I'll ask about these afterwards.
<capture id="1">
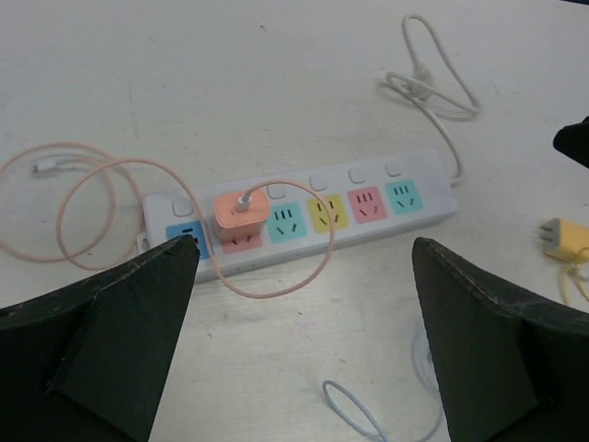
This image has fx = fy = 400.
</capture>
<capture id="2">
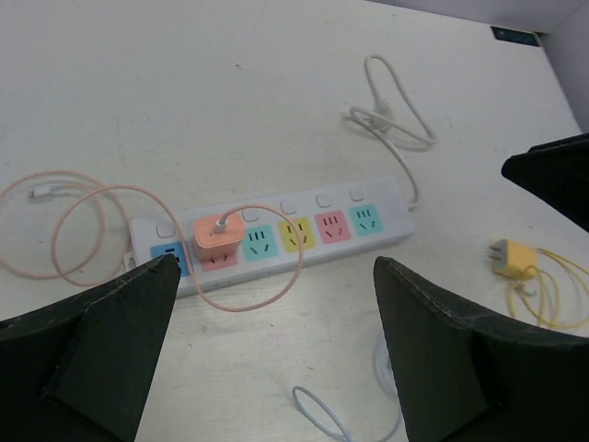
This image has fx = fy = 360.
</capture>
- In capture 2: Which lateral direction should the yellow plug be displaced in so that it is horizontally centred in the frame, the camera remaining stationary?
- Left.
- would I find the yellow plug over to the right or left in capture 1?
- Right.
